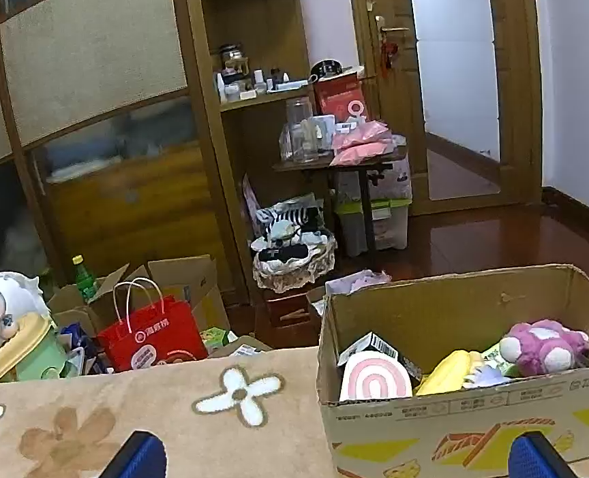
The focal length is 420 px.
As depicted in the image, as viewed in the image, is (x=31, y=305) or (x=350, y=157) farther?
(x=350, y=157)

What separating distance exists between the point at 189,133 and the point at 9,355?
88.5 centimetres

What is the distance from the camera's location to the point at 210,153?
50.26 inches

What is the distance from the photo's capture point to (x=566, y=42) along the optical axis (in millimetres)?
1542

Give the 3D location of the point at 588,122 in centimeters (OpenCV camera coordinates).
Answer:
(130.2, -60.2, 153.5)

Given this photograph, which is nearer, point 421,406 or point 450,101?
point 421,406

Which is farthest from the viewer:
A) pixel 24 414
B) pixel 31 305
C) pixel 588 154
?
pixel 588 154

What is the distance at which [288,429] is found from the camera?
1.189 feet

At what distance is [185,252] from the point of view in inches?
57.67

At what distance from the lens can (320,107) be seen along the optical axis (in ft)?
5.49

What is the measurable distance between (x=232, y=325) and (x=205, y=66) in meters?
0.83

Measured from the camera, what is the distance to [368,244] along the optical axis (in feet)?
4.61

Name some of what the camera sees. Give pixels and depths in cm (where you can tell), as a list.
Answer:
- pink rainbow cushion (375, 379): 29.1 cm
- small side table (337, 165)
- red paper bag (153, 335): 93.7 cm
- yellow soft toy (453, 372): 29.3 cm
- open cardboard box (487, 423): 23.8 cm

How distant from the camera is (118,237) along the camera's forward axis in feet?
4.76

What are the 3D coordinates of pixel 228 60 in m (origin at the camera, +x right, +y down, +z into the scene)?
(-0.238, -0.627, 1.361)

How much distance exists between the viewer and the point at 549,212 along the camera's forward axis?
6.308ft

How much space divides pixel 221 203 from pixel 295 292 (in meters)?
0.37

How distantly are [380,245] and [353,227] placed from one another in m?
0.15
